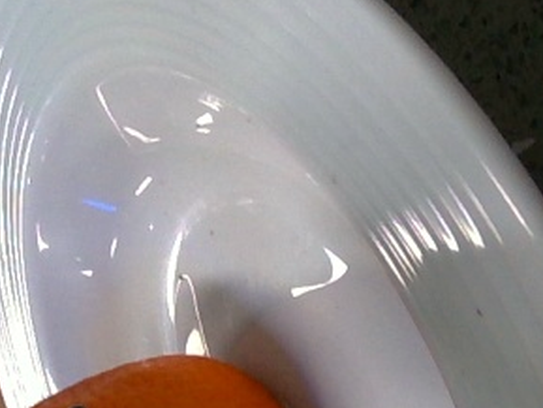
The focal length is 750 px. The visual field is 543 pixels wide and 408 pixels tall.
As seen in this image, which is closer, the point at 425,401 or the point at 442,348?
the point at 442,348

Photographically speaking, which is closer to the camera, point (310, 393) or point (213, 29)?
point (213, 29)

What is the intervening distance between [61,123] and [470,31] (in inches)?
3.71

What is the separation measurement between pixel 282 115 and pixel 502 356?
0.141 feet

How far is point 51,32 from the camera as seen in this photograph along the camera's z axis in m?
0.148

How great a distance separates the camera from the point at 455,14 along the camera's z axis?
11.2 cm

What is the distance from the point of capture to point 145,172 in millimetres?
173

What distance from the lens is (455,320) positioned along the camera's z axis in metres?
0.086

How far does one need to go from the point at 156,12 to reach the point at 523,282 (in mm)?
71

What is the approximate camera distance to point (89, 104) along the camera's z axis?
0.157 meters

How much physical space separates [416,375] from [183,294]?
78 millimetres

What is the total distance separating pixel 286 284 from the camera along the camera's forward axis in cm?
15.7

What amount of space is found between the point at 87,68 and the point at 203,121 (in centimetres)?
2.4

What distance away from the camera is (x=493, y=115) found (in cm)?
11.0

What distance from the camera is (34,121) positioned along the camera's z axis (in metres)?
0.172

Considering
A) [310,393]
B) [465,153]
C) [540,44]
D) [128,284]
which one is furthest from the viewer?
[128,284]

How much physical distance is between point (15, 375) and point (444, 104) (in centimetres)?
18.6

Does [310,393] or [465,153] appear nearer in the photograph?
[465,153]

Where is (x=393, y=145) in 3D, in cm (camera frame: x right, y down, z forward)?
(1.4, -0.7, 8.5)

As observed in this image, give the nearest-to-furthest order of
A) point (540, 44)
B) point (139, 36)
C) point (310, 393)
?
point (540, 44), point (139, 36), point (310, 393)

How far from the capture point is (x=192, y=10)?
110 mm

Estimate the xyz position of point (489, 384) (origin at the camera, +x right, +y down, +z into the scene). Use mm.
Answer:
(26, 21, 85)

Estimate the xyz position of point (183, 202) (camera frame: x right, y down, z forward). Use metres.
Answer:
(-0.020, 0.000, 0.176)
